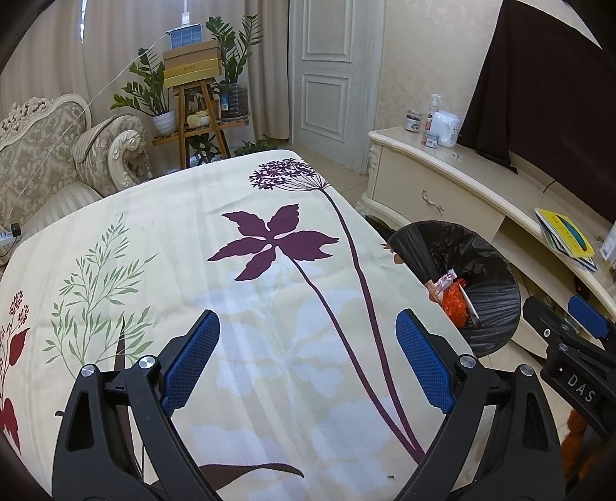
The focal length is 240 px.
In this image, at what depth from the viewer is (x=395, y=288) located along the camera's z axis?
0.209 m

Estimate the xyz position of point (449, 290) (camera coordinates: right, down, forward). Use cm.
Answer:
(23.7, 6.9, 34.7)

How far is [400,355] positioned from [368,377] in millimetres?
32

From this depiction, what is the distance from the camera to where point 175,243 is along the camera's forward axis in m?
0.251

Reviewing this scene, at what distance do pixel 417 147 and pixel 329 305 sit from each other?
87.3 cm

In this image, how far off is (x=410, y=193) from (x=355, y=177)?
0.814 meters

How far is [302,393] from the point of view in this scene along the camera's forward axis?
14.7 centimetres

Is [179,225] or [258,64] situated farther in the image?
[258,64]

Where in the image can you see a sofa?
(46, 162)

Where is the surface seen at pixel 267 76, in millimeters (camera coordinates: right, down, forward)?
(-355, -1482, 1625)

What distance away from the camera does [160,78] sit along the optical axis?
0.831 meters

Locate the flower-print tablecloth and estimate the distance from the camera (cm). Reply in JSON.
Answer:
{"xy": [193, 247], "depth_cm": 24.7}

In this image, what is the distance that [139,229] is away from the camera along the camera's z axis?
0.268m

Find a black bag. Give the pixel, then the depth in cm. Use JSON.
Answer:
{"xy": [497, 297], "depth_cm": 31.9}

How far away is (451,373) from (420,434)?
0.108m

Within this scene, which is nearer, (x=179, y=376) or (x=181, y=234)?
(x=179, y=376)

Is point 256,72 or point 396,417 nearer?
point 396,417

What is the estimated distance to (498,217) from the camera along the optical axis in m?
0.630

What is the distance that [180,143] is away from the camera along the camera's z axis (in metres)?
1.074

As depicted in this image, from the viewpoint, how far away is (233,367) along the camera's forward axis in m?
0.158
